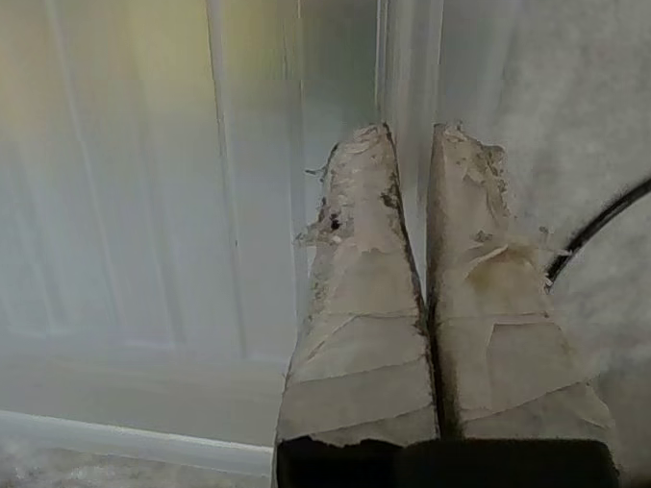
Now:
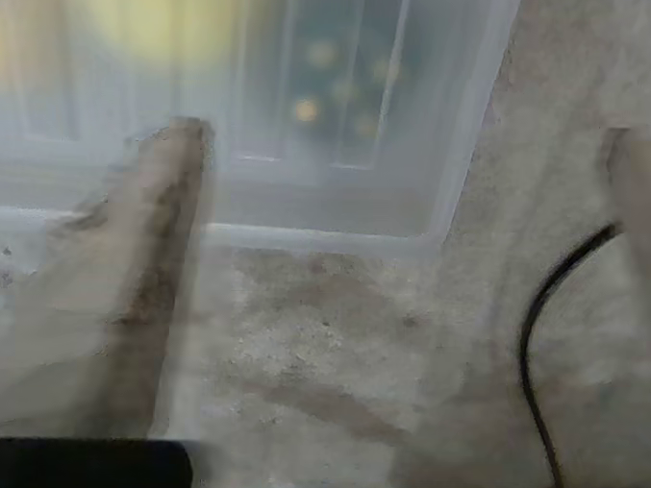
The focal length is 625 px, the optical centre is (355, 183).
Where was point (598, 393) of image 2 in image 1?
[597, 381]
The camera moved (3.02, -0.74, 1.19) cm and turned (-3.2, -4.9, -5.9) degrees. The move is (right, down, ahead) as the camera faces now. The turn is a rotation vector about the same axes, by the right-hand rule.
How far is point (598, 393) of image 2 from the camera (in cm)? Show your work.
In image 1: (597, 381)
Lens distortion: small
Without the rotation = (597, 381) rotated by (3.2, 4.9, 5.9) degrees = (635, 377)
Disparity in x = 635 − 598 = 37 px
Pixels from centre = 635 − 355 = 280 px
Depth = (focal length × move right − pixels from centre × move ahead) / disparity = (625 × 3.02 − 280 × 1.19) / 37 = (1887.5 − 333.2) / 37 = 1554.3 / 37 = 42.0 cm
